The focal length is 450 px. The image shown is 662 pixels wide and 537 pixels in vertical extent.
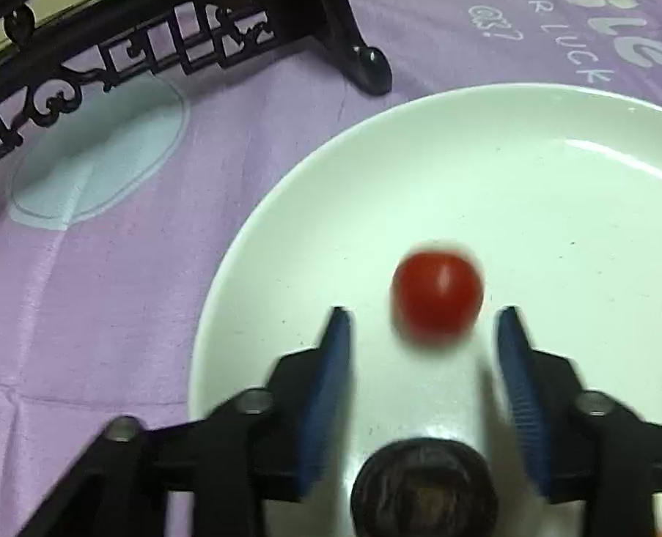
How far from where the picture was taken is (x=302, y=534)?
116 millimetres

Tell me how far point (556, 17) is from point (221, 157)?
0.929 feet

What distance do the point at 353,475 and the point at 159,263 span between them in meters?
0.13

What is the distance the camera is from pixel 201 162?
0.810 feet

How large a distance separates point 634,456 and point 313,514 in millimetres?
94

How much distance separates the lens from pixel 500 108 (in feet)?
0.61

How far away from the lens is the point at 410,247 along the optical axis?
176 millimetres

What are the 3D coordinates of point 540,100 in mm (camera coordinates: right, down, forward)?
(97, -78, 183)

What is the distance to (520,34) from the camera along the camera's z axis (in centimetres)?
27.9

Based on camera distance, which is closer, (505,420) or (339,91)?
(505,420)

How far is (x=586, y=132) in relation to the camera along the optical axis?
180mm

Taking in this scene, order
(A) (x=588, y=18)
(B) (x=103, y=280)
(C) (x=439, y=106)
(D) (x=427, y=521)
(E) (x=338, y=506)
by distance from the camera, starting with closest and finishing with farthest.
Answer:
(D) (x=427, y=521) → (E) (x=338, y=506) → (C) (x=439, y=106) → (B) (x=103, y=280) → (A) (x=588, y=18)

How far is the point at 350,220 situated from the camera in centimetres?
17.6

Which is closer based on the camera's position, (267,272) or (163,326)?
(267,272)

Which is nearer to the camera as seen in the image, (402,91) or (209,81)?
(402,91)

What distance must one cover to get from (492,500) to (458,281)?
6.6cm

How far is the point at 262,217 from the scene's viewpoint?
16.0 cm

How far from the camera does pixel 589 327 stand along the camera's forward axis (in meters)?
0.15

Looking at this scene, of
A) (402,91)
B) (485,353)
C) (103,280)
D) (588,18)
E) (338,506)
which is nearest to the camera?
(338,506)

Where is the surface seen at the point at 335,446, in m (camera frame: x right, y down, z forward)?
(-0.001, 0.058, 0.138)

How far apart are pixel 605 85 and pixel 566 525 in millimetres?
257

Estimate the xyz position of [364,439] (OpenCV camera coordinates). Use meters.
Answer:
(0.009, 0.056, 0.140)

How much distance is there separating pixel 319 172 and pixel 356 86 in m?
0.12
